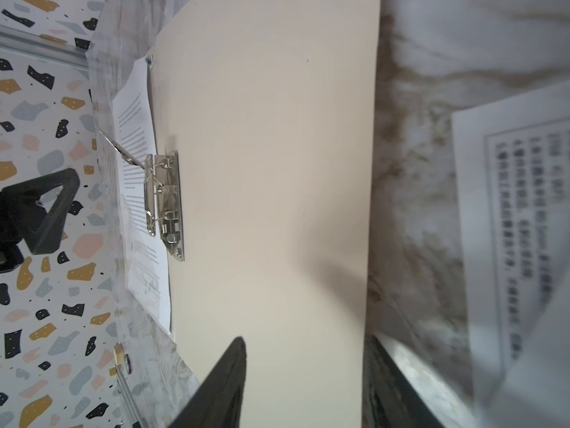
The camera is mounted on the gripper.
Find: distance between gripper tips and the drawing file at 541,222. Roughly 8.7 cm.
